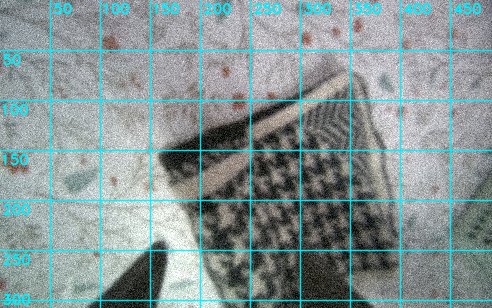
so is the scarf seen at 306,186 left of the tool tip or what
No
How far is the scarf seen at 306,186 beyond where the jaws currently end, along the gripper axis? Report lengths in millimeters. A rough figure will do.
103 millimetres
